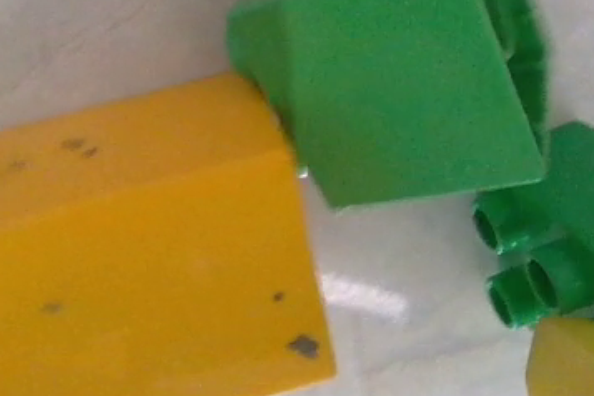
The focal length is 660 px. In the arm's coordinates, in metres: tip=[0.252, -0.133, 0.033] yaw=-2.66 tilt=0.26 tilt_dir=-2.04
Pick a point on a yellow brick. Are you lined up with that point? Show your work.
Yellow brick: pixel (137, 263)
Spot straight below the gripper: (242, 287)
Offset right in the image ≈ -0.017 m
Offset up in the image ≈ 0.025 m
Image right, in the arm's axes = (cos(yaw), sin(yaw)) = (cos(-2.66), sin(-2.66)) = (-0.886, -0.463)
Image up, in the arm's axes = (-sin(yaw), cos(yaw)) = (0.463, -0.886)
Move = offset right × image right + offset up × image up = -0.017 × (-0.886, -0.463) + 0.025 × (0.463, -0.886) = (0.027, -0.014) m
Target = tip + move = (0.252, -0.133) + (0.027, -0.014) = (0.279, -0.147) m
Distance to move = √(0.027² + (-0.014)²) = 0.030 m
Lined up (within 0.02 m)? 0.030 ≥ 0.02, so no
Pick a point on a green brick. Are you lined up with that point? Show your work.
Green brick: pixel (395, 55)
Spot straight below the gripper: (242, 287)
Offset right in the image ≈ 0.012 m
Offset up in the image ≈ 0.045 m
Image right, in the arm's axes = (cos(yaw), sin(yaw)) = (cos(-2.66), sin(-2.66)) = (-0.886, -0.463)
Image up, in the arm's axes = (-sin(yaw), cos(yaw)) = (0.463, -0.886)
Move = offset right × image right + offset up × image up = 0.012 × (-0.886, -0.463) + 0.045 × (0.463, -0.886) = (0.010, -0.045) m
Target = tip + move = (0.252, -0.133) + (0.010, -0.045) = (0.262, -0.178) m
Distance to move = √(0.010² + (-0.045)²) = 0.046 m
Lined up (within 0.02 m)? 0.046 ≥ 0.02, so no
